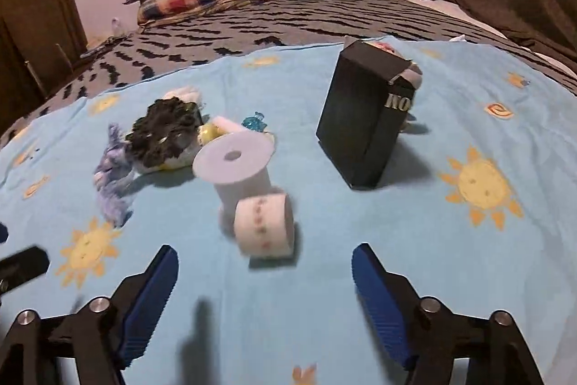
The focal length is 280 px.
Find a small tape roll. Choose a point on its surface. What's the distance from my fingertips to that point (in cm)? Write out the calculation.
Where the fingertips would meet: pixel (264, 255), depth ≈ 12.9 cm
Small tape roll: pixel (263, 227), depth ≈ 13.4 cm
Forward = object depth - fingertip depth = 13.4 - 12.9 = 0.5 cm
Right of the fingertips ≈ 0.0 cm
Down from the fingertips ≈ -1.3 cm
Straight-line distance = √(forward² + right² + down²) = √(0.5² + 0.0² + (-1.3)²) = 1.4 cm
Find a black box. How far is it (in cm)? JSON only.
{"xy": [363, 120], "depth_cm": 16.0}
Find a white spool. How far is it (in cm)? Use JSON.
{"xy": [239, 170], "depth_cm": 15.1}
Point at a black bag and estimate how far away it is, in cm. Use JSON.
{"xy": [166, 134], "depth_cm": 22.0}
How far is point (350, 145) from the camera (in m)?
0.174
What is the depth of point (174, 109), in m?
0.228
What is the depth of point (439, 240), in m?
0.128
